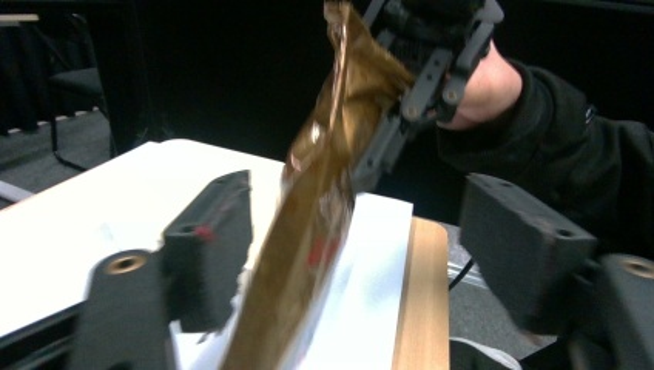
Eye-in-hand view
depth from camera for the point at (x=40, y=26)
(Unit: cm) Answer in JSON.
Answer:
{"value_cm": 142.1}
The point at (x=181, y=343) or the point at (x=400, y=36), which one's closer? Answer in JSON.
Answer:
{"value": "point at (x=400, y=36)"}
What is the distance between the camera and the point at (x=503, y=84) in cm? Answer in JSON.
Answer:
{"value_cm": 24.8}
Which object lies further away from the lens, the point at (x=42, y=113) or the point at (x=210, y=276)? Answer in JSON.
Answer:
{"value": "point at (x=42, y=113)"}
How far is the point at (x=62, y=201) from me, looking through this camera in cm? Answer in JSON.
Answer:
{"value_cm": 45.1}
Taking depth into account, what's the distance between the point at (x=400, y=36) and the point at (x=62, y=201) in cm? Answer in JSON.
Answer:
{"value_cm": 49.0}
